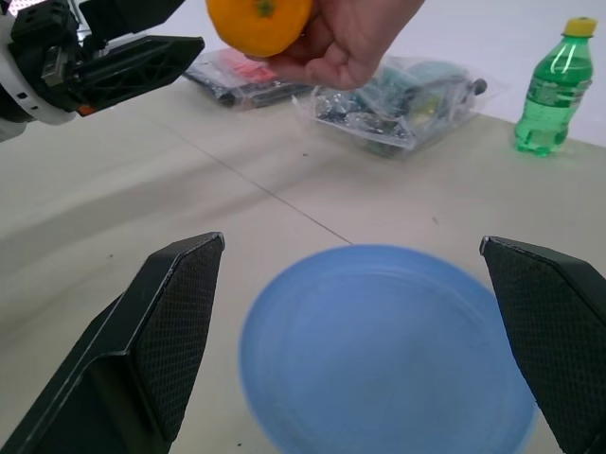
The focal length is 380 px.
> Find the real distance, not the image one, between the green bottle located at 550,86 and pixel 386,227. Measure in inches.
10.9
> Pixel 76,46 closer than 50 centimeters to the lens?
Yes
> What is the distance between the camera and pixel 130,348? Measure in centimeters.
5.7
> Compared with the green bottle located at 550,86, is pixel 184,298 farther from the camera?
No
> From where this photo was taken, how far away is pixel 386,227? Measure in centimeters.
39.8
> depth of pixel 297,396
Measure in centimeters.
24.7
